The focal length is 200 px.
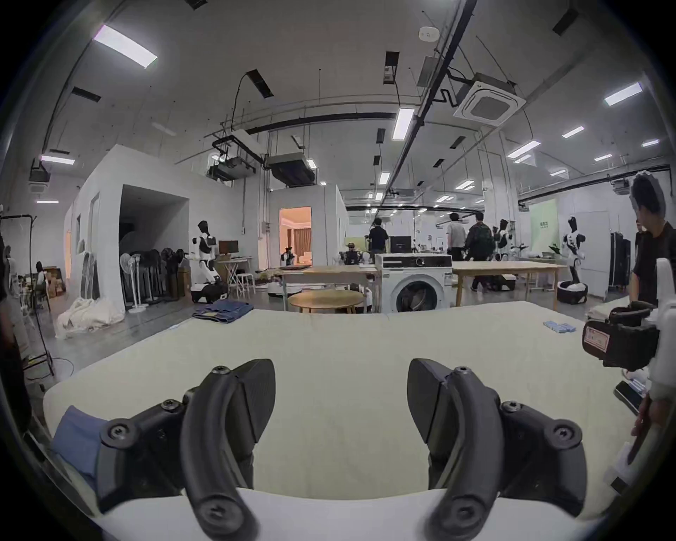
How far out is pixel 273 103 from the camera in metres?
4.141

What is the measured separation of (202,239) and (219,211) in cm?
244.3

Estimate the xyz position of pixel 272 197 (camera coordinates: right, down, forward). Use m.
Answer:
(-2.259, -2.527, 6.356)

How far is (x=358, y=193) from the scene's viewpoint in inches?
343.82

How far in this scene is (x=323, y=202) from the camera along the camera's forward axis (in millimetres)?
6293

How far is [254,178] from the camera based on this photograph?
562.7 centimetres

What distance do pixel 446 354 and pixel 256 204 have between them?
6372mm

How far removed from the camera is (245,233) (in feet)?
18.985

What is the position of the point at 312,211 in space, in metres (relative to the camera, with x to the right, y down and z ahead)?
(-0.830, -1.936, 6.342)

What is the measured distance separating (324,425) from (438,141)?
885.8 centimetres

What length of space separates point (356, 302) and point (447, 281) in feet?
2.622

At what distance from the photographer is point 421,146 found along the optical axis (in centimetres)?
672.0

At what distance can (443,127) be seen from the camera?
16.892 feet

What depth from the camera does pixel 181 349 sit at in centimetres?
52.4

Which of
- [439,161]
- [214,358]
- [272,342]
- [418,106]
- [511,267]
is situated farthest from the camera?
[439,161]

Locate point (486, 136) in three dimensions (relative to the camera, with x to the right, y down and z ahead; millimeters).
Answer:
(4285, -3884, 3875)

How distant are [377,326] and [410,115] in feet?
12.745

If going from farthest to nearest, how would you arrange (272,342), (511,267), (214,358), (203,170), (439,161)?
(439,161)
(203,170)
(511,267)
(272,342)
(214,358)

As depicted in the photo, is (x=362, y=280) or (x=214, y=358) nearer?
(x=214, y=358)

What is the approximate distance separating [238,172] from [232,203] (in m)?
1.022

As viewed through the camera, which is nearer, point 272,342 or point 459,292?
point 272,342

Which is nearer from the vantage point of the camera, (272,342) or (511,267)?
(272,342)

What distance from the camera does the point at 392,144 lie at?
22.482 feet
